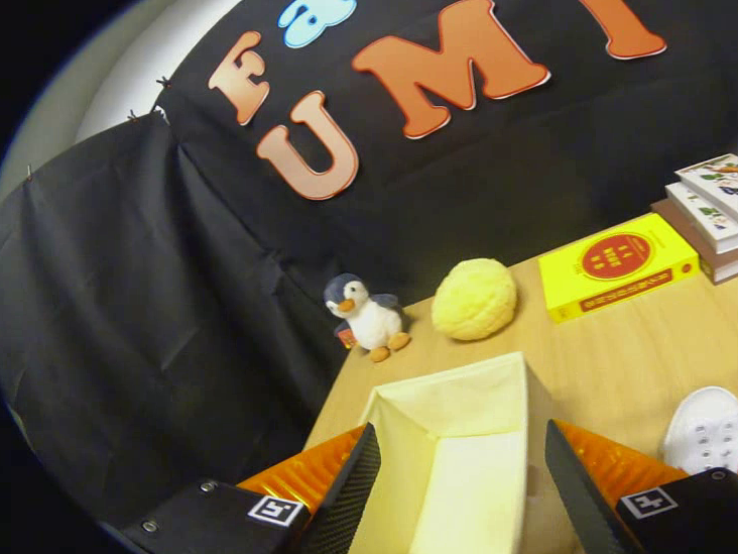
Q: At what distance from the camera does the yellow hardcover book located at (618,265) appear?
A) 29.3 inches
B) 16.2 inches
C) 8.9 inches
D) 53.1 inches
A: B)
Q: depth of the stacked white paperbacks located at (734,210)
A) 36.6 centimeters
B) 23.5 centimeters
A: B)
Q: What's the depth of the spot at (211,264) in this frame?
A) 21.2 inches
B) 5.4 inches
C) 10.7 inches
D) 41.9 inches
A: D)
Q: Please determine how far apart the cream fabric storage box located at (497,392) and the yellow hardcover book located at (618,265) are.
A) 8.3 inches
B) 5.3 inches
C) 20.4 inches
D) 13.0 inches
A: D)
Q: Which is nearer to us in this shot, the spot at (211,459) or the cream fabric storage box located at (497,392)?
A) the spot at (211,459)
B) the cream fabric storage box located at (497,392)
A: B)
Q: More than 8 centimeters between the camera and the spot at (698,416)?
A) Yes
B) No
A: A)
